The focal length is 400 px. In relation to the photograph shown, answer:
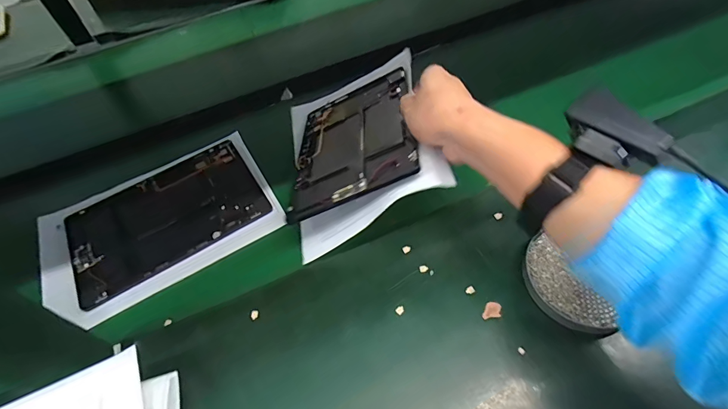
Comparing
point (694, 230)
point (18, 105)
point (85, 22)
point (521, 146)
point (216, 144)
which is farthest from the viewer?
point (85, 22)

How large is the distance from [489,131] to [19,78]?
0.807 m

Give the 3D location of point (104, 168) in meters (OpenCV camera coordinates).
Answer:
(-0.465, -0.065, 0.721)

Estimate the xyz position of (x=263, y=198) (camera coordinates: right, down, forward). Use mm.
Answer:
(-128, -7, 513)

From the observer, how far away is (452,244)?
44.7cm

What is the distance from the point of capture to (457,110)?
13.45 inches

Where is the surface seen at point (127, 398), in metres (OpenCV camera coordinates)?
(-0.190, 0.157, 0.324)

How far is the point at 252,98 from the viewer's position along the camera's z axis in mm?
734

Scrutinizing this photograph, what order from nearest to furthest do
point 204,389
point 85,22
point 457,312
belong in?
1. point 204,389
2. point 457,312
3. point 85,22

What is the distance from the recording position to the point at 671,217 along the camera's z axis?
0.243m

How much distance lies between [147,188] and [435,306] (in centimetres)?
41.5

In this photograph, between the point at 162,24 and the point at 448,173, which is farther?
the point at 162,24

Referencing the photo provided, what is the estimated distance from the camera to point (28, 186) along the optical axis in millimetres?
634

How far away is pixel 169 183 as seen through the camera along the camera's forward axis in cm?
55.6

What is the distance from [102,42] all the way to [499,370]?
91.0 centimetres

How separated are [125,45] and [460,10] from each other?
2.595 ft

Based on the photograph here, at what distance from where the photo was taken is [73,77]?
760 mm

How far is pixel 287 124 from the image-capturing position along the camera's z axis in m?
0.601

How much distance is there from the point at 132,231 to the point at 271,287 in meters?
0.212

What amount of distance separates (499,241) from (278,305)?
0.813 ft

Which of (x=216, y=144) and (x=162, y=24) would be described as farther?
(x=162, y=24)

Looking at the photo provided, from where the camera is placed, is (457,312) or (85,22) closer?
(457,312)

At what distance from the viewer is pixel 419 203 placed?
47.2cm
